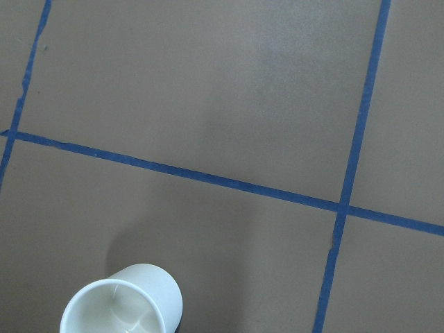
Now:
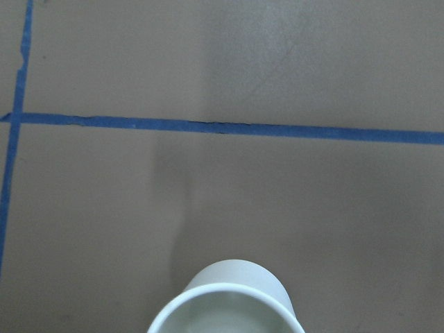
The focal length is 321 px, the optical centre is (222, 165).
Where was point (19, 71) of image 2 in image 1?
[18, 99]
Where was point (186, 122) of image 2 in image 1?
[133, 158]
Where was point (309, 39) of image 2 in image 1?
[229, 113]
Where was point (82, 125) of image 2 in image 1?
[59, 148]
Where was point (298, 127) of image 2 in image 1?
[211, 175]
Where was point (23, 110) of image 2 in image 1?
[18, 129]
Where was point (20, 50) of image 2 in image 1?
[22, 84]
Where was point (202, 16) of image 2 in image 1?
[157, 82]
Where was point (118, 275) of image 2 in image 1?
[68, 261]
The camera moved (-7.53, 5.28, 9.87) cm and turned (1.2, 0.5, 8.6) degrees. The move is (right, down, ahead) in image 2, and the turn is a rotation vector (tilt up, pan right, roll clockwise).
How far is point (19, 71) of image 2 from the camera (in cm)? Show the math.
In image 1: (18, 99)
Lens distortion: small
With the camera's turn undone = (18, 99) rotated by (-1.2, -0.5, -8.6) degrees = (8, 137)
Parallax in y = 137 - 71 = 66 px
Pixels from centre = 137 - 165 = -28 px
Depth = (focal length × move down - pixels from centre × move ahead) / parallax = (321 × 5.28 - (-28) × 9.87) / 66 = (1694.88 - (-276.36)) / 66 = 1971.24 / 66 = 29.9 cm
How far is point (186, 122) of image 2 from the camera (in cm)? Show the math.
In image 1: (133, 158)
Lens distortion: small
With the camera's turn undone = (133, 158) rotated by (-1.2, -0.5, -8.6) degrees = (130, 178)
Parallax in x = 130 - 186 = -56 px
Pixels from centre = 130 - 222 = -92 px
Depth = (focal length × move right - pixels from centre × move ahead) / parallax = (321 × (-7.53) - (-92) × 9.87) / (-56) = (-2417.13 - (-908.04)) / (-56) = -1509.09 / (-56) = 26.9 cm
